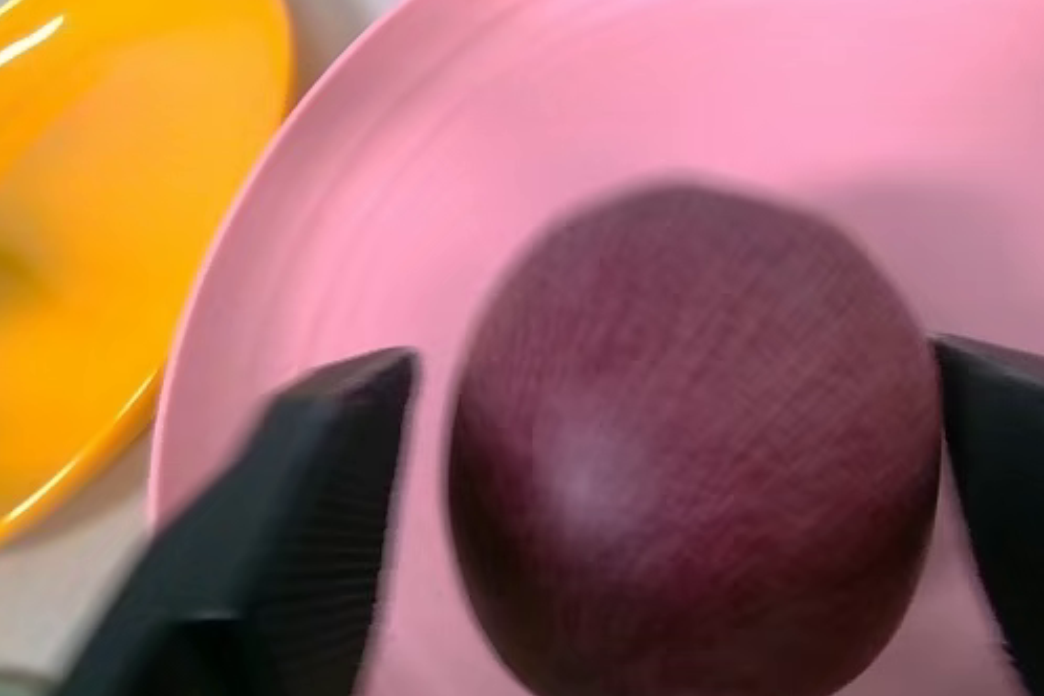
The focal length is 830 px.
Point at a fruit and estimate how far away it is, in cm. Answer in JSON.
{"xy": [692, 487], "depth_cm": 7.3}
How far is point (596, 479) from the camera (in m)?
0.07
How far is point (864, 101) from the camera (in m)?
0.14
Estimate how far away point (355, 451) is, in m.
0.08
